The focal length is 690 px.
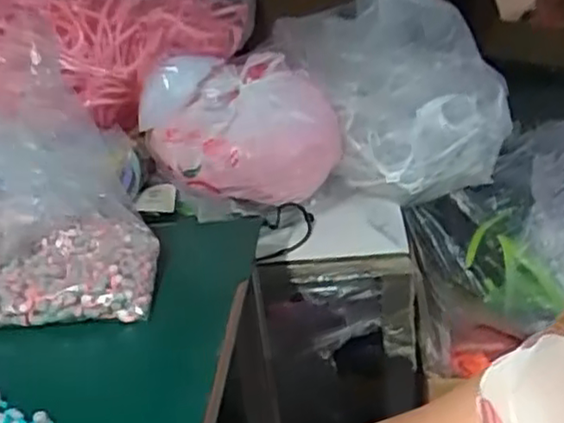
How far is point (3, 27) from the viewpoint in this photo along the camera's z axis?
883 millimetres

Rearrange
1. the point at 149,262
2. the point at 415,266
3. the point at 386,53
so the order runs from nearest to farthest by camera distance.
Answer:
the point at 149,262
the point at 415,266
the point at 386,53

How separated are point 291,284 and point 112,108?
0.346 meters

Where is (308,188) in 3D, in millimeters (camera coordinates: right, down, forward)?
(37, -32, 950)

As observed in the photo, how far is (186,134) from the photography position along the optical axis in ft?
2.959

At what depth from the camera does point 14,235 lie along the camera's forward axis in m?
0.709

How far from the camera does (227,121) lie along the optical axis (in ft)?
2.934

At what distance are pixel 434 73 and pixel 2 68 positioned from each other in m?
0.621

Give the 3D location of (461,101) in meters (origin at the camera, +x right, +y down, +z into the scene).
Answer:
(0.263, -0.161, 1.004)

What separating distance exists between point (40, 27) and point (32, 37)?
1.8cm

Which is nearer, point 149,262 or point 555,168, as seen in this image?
point 149,262

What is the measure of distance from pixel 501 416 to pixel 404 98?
81.1 centimetres

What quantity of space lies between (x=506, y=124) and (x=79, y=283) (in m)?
0.661

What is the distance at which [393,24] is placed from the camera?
100.2 cm

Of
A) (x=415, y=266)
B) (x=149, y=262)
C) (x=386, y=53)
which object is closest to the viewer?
(x=149, y=262)

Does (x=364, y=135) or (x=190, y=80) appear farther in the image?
(x=364, y=135)

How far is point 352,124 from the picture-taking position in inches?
40.01

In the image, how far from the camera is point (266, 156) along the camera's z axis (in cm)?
89.6

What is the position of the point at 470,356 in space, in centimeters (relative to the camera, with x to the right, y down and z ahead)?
(27.1, 20.9, 98.7)

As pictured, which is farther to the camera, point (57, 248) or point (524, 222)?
point (524, 222)

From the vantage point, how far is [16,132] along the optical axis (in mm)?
684

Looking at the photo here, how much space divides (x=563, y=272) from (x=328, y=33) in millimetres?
487

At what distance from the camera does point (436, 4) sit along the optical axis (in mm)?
1045
